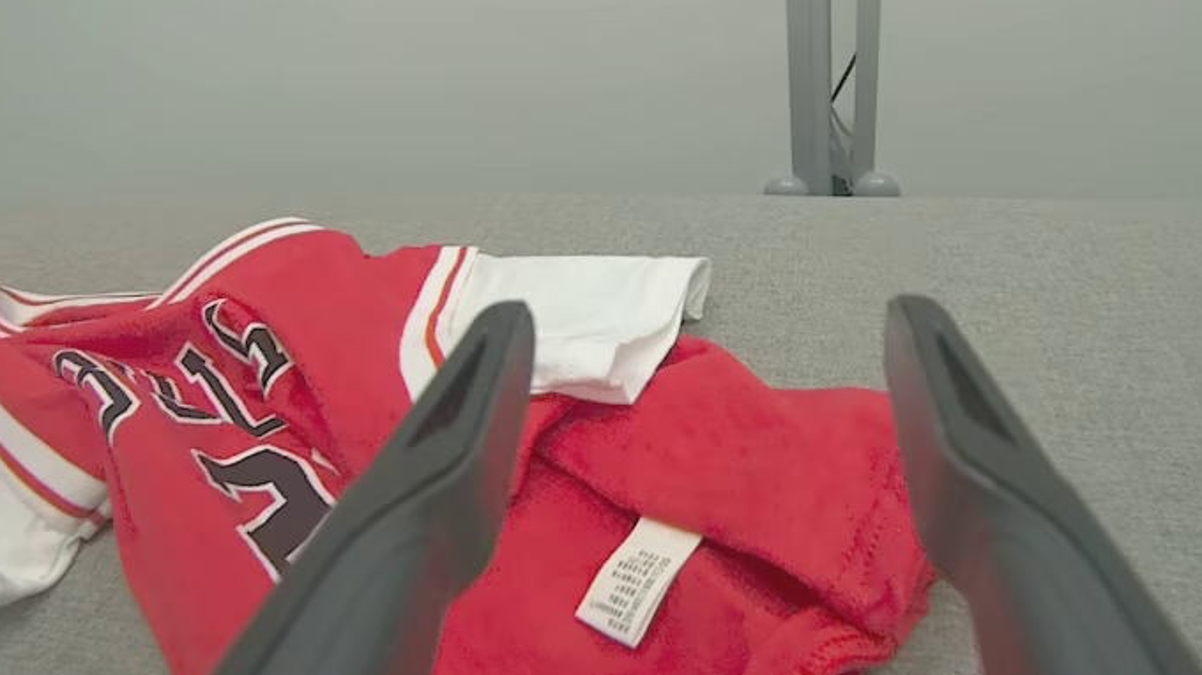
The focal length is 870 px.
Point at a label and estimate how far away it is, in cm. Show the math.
Location: (635, 578)
Opposite edges: (603, 633), (668, 525)
Apparent size = √((668 - 603)² + (633 - 525)²) = 126 px
Physical size ≈ 2.9 cm
Distance = focal length × physical size / apparent size = 870 × 2.9 / 126 = 20.0 cm
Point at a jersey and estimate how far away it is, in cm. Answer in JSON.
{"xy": [734, 446], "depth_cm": 22.5}
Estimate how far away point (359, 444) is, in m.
0.249
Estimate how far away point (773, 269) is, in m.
0.368
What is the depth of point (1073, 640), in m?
0.063
